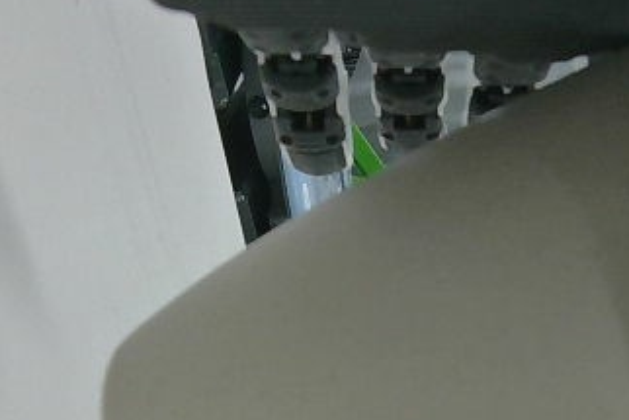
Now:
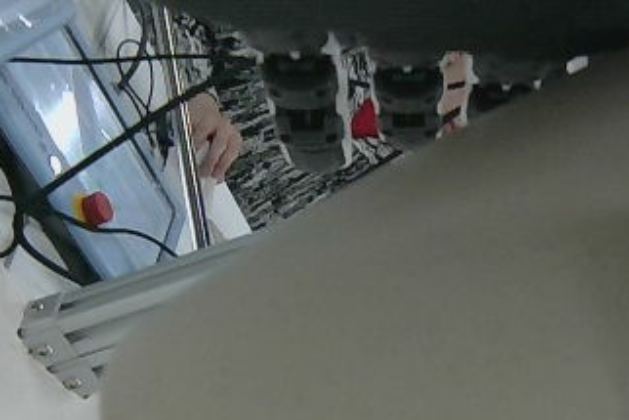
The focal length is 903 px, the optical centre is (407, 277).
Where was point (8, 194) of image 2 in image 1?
hidden
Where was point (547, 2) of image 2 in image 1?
on the gripper
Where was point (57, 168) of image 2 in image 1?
hidden
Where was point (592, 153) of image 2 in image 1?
moved
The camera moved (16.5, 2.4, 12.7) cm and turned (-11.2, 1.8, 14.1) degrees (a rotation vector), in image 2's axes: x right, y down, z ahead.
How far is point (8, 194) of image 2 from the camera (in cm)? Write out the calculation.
In image 1: hidden, so can't triangulate
Estimated depth ≈ 72.8 cm
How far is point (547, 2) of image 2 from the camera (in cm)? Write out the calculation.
In image 1: it moves with the camera, so can't triangulate
Estimated depth ≈ 9.1 cm
